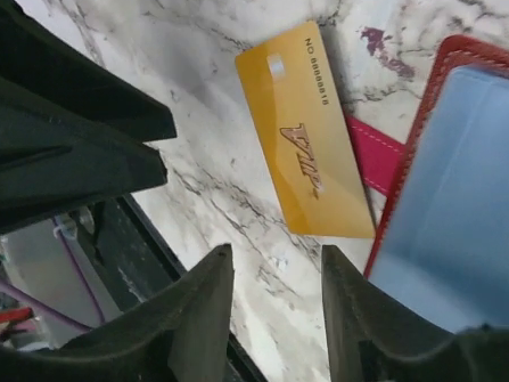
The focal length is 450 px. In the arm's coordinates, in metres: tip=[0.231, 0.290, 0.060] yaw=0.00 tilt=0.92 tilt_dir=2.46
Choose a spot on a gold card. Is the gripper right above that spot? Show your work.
Gold card: pixel (286, 79)
Spot straight below the gripper: (360, 217)
Gap right in the image ~ -0.034 m
Gap up in the image ~ 0.052 m
Image right, in the arm's axes = (cos(yaw), sin(yaw)) = (cos(0.00), sin(0.00)) = (1.000, 0.000)
Image up, in the arm's axes = (-sin(yaw), cos(yaw)) = (0.000, 1.000)
Move = gap right * image right + gap up * image up = -0.034 * (1.000, 0.000) + 0.052 * (0.000, 1.000) = (-0.034, 0.052) m
Goal = tip + move = (0.231, 0.290) + (-0.034, 0.052) = (0.197, 0.342) m
Length of the move = sqrt((-0.034)**2 + 0.052**2) = 0.062 m
Lined up (within 0.02 m)? 0.062 >= 0.02, so no
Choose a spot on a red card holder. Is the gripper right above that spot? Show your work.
Red card holder: pixel (458, 50)
Spot straight below the gripper: (360, 217)
Gap right in the image ~ 0.036 m
Gap up in the image ~ 0.064 m
Image right, in the arm's axes = (cos(yaw), sin(yaw)) = (cos(0.00), sin(0.00)) = (1.000, 0.000)
Image up, in the arm's axes = (-sin(yaw), cos(yaw)) = (0.000, 1.000)
Move = gap right * image right + gap up * image up = 0.036 * (1.000, 0.000) + 0.064 * (0.000, 1.000) = (0.036, 0.064) m
Goal = tip + move = (0.231, 0.290) + (0.036, 0.064) = (0.267, 0.354) m
Length of the move = sqrt(0.036**2 + 0.064**2) = 0.073 m
Lined up (within 0.02 m)? 0.073 >= 0.02, so no
